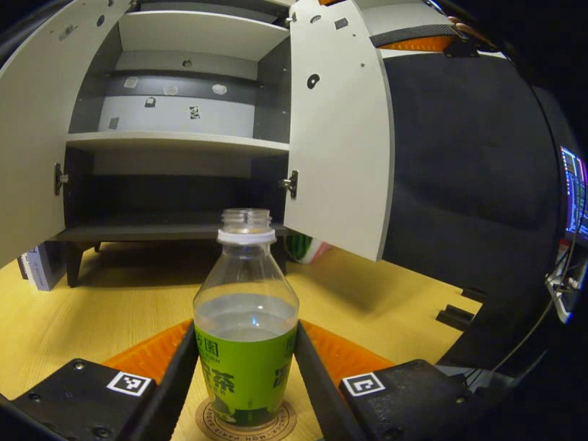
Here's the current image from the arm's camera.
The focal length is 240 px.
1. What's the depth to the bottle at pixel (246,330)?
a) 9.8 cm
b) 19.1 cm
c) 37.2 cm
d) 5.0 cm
a)
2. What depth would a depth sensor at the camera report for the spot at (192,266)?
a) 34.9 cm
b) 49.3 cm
b)
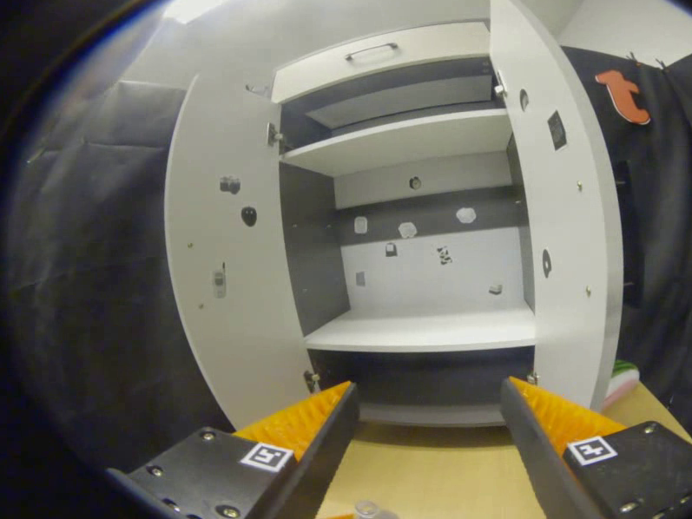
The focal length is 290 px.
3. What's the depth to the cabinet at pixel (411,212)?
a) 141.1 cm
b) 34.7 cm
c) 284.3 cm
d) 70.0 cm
d)
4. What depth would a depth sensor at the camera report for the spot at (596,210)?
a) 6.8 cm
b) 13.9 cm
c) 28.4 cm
b)
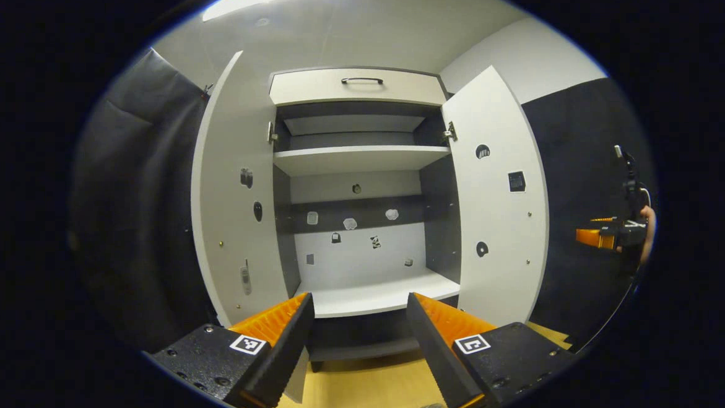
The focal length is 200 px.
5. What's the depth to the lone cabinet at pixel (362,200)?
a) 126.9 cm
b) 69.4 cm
b)
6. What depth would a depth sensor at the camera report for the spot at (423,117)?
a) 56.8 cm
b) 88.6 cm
a)
